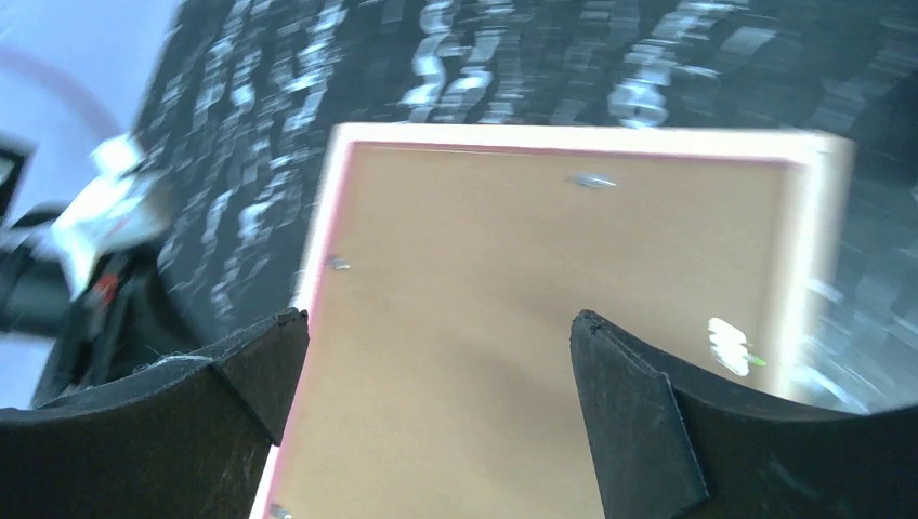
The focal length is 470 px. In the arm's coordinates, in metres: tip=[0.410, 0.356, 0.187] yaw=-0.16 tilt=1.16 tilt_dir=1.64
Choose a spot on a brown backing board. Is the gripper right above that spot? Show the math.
Brown backing board: at (434, 431)
Where the gripper would land: (566, 344)
Error right in the picture ≈ -0.092 m
Error up in the picture ≈ -0.056 m
Picture right, in the arm's axes = (cos(yaw), sin(yaw)) = (cos(-0.16), sin(-0.16)) = (0.987, -0.159)
Picture up, in the arm's axes = (-sin(yaw), cos(yaw)) = (0.159, 0.987)
Move = error right × picture right + error up × picture up = -0.092 × (0.987, -0.159) + (-0.056) × (0.159, 0.987) = (-0.100, -0.041) m
Goal = tip + move = (0.410, 0.356) + (-0.100, -0.041) = (0.310, 0.315) m
Distance to move = √((-0.100)² + (-0.041)²) = 0.108 m
Lined up (within 0.02 m)? 0.108 ≥ 0.02, so no
